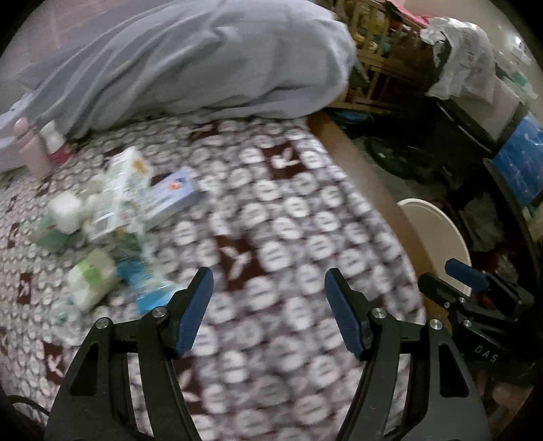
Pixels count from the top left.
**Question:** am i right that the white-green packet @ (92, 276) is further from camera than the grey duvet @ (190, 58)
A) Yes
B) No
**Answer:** B) No

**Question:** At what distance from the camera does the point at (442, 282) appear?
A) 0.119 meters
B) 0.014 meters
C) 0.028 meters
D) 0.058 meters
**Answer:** A) 0.119 meters

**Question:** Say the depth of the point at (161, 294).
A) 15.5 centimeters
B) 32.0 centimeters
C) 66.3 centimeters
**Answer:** A) 15.5 centimeters

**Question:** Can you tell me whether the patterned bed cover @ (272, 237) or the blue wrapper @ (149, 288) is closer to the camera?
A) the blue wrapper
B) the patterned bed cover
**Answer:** A) the blue wrapper

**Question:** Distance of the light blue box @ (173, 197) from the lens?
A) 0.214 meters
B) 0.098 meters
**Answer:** A) 0.214 meters

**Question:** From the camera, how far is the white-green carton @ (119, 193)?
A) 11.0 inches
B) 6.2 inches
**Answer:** B) 6.2 inches

